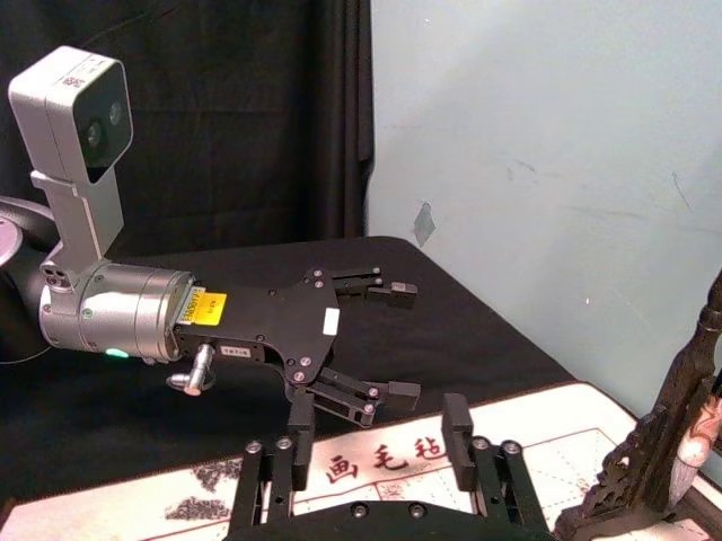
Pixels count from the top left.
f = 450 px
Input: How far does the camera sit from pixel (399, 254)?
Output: Around 0.705 m.
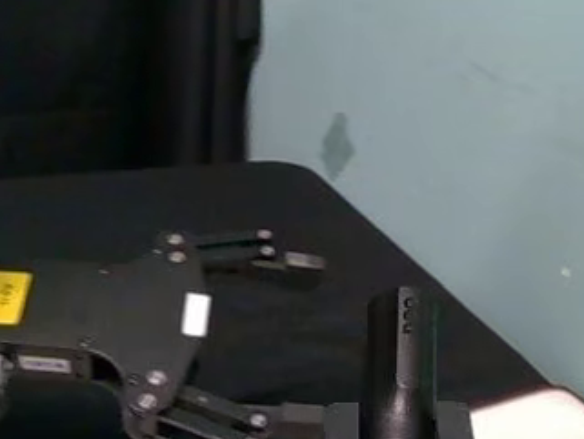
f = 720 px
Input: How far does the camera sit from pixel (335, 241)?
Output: Around 0.643 m.
